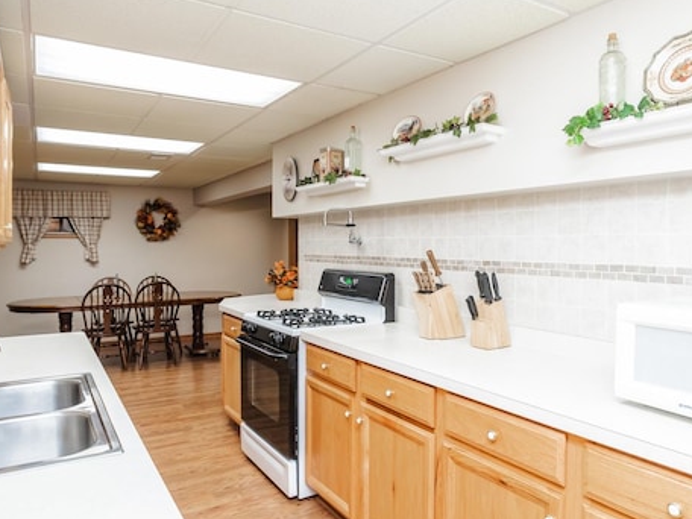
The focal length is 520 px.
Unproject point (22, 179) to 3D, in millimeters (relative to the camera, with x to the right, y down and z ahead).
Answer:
(-4070, -999, 6777)

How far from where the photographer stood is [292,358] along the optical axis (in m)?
2.59

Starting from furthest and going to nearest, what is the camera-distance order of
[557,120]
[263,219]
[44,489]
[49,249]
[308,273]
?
[263,219] > [49,249] > [308,273] > [557,120] > [44,489]

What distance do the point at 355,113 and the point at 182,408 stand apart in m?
2.74

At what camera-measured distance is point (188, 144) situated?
4.35 meters

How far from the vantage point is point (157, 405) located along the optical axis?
14.3 feet

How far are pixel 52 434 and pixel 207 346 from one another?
5.44 metres

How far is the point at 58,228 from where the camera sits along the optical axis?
702 centimetres

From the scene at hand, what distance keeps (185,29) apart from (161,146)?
98.7 inches

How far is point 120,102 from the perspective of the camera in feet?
10.2

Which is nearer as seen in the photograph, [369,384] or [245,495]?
[369,384]

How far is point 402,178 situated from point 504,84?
74cm

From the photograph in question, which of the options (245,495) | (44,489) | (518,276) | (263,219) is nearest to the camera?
(44,489)

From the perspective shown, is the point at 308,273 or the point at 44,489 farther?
the point at 308,273

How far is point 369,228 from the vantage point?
3287 millimetres

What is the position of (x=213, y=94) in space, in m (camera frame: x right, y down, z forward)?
(-0.74, -0.92, 2.95)

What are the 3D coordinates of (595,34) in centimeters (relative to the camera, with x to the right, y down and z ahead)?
(86, -78, 177)

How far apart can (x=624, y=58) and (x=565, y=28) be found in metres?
0.29

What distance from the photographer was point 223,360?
3.85 m

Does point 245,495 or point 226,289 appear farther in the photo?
point 226,289

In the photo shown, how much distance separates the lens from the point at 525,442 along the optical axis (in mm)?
1410

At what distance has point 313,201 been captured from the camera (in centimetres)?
361

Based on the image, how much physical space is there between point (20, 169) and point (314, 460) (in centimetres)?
503
